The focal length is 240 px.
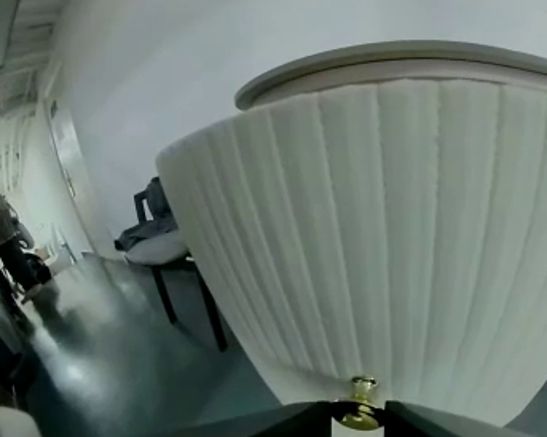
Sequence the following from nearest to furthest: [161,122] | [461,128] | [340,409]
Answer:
[461,128] < [340,409] < [161,122]

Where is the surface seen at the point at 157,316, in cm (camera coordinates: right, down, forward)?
(-66.4, 49.2, 127.4)

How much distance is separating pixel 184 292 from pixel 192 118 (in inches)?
36.02

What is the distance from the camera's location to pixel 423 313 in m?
0.077

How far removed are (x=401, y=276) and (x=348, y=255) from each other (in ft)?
0.074

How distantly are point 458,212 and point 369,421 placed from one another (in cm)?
9.5

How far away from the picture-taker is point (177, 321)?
46.13 inches

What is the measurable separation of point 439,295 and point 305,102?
88 millimetres

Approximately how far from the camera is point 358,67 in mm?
189

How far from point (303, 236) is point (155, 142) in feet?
5.155

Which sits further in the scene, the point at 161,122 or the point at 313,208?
the point at 161,122

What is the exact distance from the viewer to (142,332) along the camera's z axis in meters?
1.176

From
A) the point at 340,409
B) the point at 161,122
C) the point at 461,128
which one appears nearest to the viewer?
the point at 461,128

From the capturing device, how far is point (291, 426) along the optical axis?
0.224ft

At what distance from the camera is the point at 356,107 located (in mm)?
75

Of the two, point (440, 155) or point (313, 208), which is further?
point (313, 208)

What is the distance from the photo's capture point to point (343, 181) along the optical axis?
8.3 cm

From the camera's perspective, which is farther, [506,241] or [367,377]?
[367,377]

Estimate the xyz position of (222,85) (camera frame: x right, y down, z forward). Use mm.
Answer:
(-232, -551, 1031)

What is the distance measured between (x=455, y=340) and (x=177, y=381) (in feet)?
3.375

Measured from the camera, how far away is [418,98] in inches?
2.53

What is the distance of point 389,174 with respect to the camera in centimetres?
7.4

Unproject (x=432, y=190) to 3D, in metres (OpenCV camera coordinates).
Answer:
(0.050, -0.012, 0.068)
